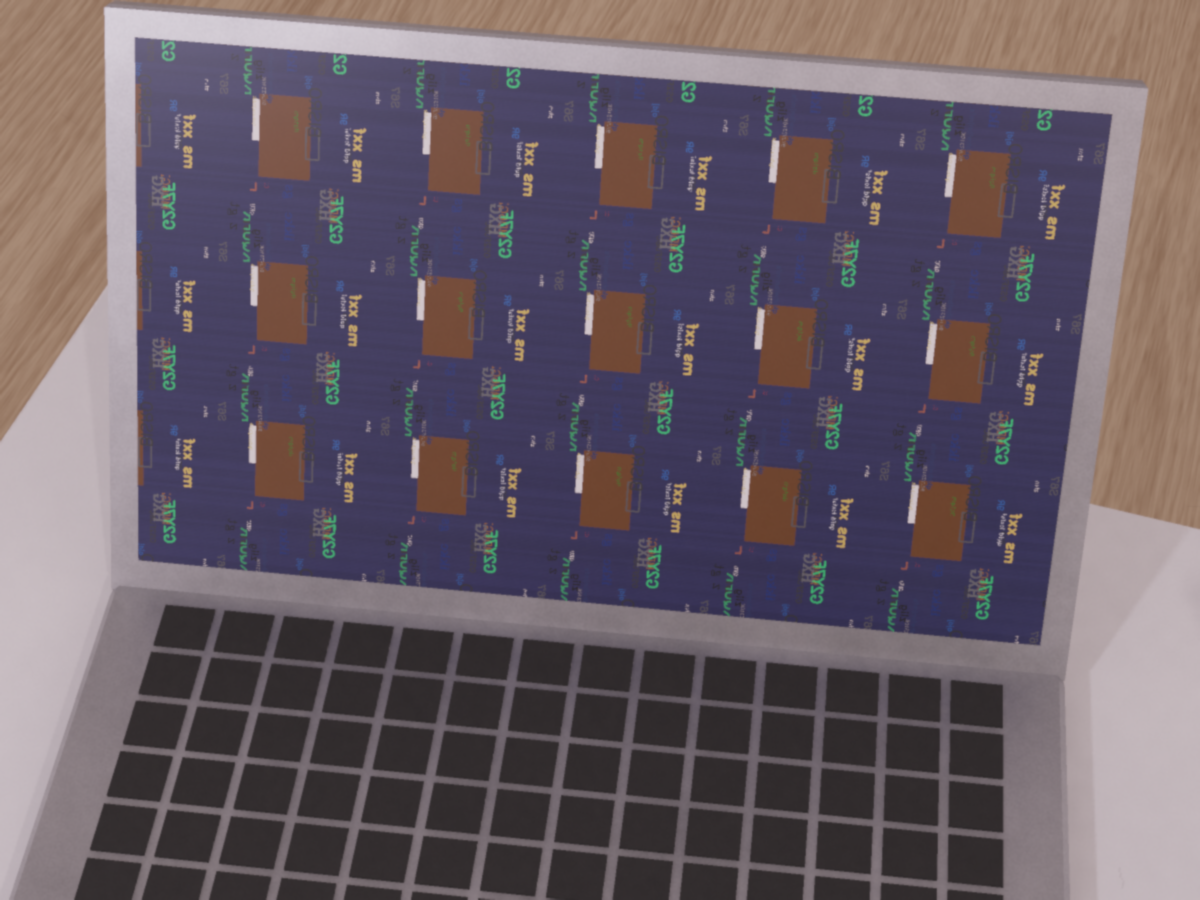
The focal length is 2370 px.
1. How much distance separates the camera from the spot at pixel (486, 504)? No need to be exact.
29 inches
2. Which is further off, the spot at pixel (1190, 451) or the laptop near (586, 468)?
the spot at pixel (1190, 451)
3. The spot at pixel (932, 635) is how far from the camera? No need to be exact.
29 inches
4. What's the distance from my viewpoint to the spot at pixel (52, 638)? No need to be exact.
30 inches
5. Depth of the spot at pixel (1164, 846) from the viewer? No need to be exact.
28 inches
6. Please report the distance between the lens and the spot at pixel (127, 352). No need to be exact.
29 inches
